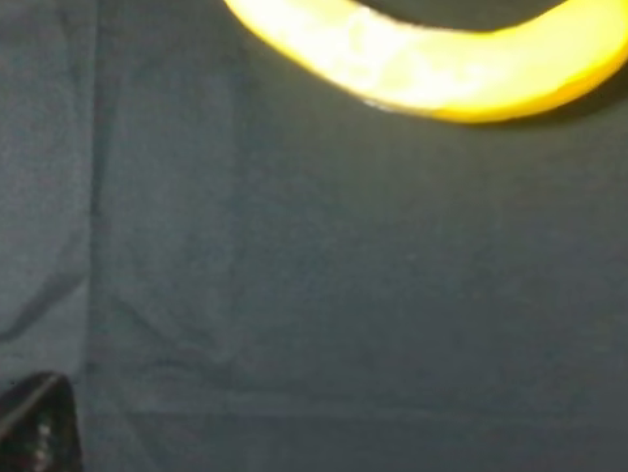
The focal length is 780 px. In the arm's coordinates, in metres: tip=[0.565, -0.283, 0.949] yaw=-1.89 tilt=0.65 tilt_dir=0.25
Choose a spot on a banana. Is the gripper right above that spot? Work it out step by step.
Banana: pixel (451, 75)
Where the gripper would land: (559, 349)
Error right in the image ≈ -0.030 m
Error up in the image ≈ 0.105 m
Image right, in the arm's axes = (cos(yaw), sin(yaw)) = (cos(-1.89), sin(-1.89)) = (-0.314, -0.949)
Image up, in the arm's axes = (-sin(yaw), cos(yaw)) = (0.949, -0.314)
Move = error right × image right + error up × image up = -0.030 × (-0.314, -0.949) + 0.105 × (0.949, -0.314) = (0.109, -0.005) m
New position = tip + move = (0.565, -0.283) + (0.109, -0.005) = (0.674, -0.288) m
Distance to move = √(0.109² + (-0.005)²) = 0.109 m
Lined up (within 0.02 m)? 0.109 ≥ 0.02, so no
